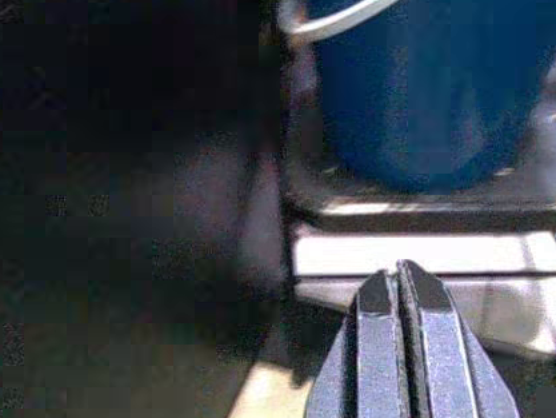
what is distance of the point at 472,382 to the camera
Give it in millimeters. Tell me briefly.

The camera is separated from the point at 472,382 by 76 millimetres.

depth from camera for the point at 487,277
Give it in millimeters. Tell me briefly.

The camera is separated from the point at 487,277 by 823 millimetres.

Give me the depth of the point at 398,337. Give it in millimeters. Tell me briefly.

The point at 398,337 appears at a camera distance of 86 millimetres.

